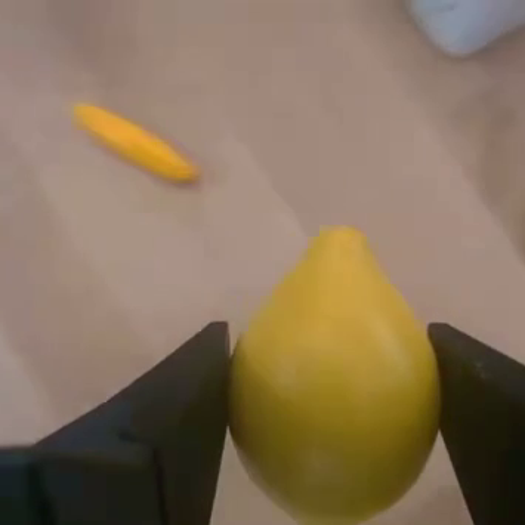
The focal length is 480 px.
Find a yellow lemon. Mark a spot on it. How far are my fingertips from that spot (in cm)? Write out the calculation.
Where the fingertips would meet: pixel (340, 344), depth: about 10.9 cm
Yellow lemon: pixel (333, 370), depth: about 8.6 cm
Ahead = object depth - fingertip depth = 8.6 - 10.9 = -2.3 cm
Right of the fingertips: about -0.3 cm
Down from the fingertips: about 0.1 cm
Total distance = sqrt(ahead^2 + right^2 + down^2) = sqrt((-2.3)^2 + (-0.3)^2 + 0.1^2) = 2.3 cm
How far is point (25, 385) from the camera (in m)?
0.221
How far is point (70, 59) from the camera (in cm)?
24.7
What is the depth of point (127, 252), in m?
0.237
